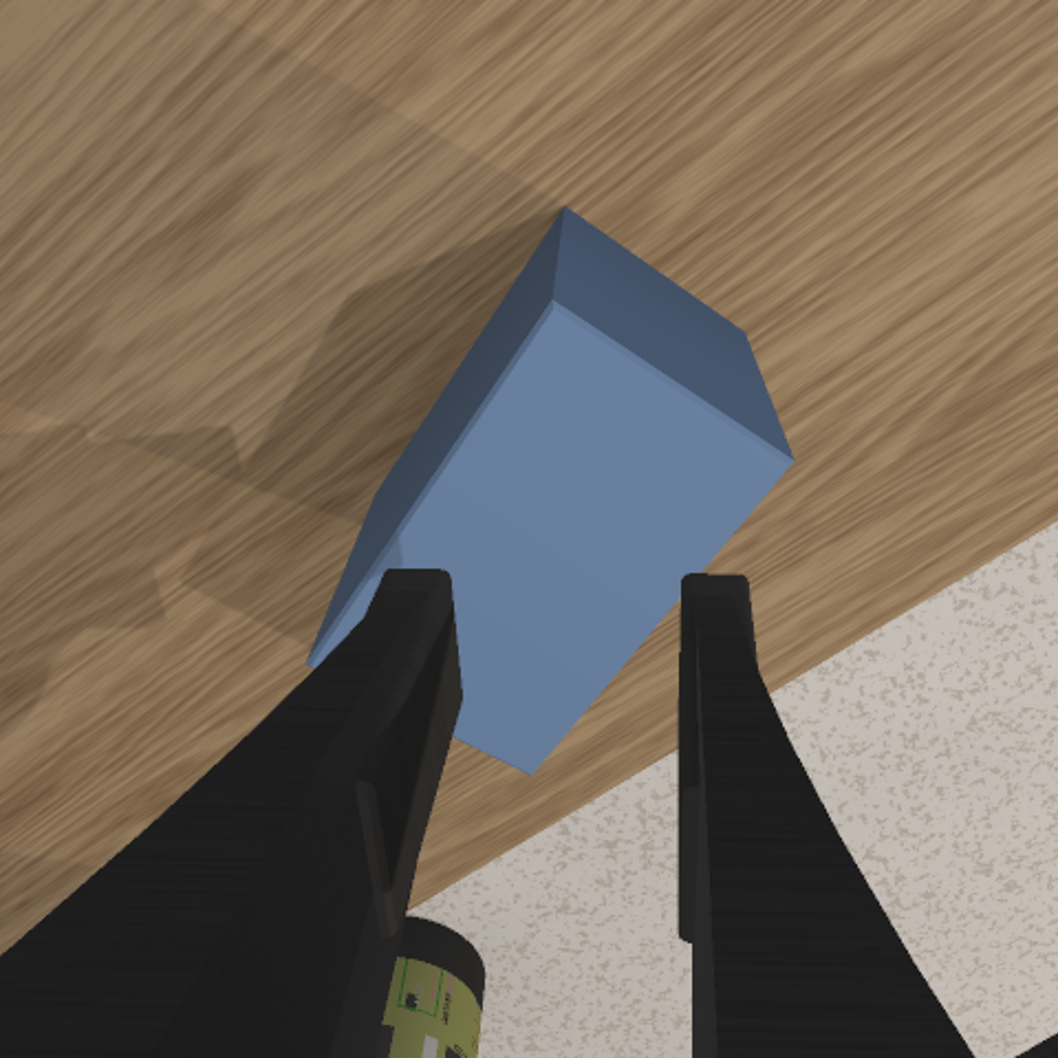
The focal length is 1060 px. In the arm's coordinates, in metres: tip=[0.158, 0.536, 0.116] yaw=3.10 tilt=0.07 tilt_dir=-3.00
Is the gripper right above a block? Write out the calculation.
Block: at (569, 483)
Going straight down, the gripper lands at: (579, 398)
Offset right in the picture: about -0.001 m
Offset up in the picture: about -0.014 m
Picture right, in the arm's axes = (cos(yaw), sin(yaw)) = (cos(3.10), sin(3.10)) = (-0.999, 0.042)
Picture up, in the arm's axes = (-sin(yaw), cos(yaw)) = (-0.042, -0.999)
Move = offset right * picture right + offset up * picture up = -0.001 * (-0.999, 0.042) + (-0.014) * (-0.042, -0.999) = (0.002, 0.014) m
Goal = tip + move = (0.158, 0.536) + (0.002, 0.014) = (0.160, 0.550) m
Distance to move = sqrt(0.002^2 + 0.014^2) = 0.014 m
Lined up (within 0.02 m)? 0.014 < 0.02, so yes
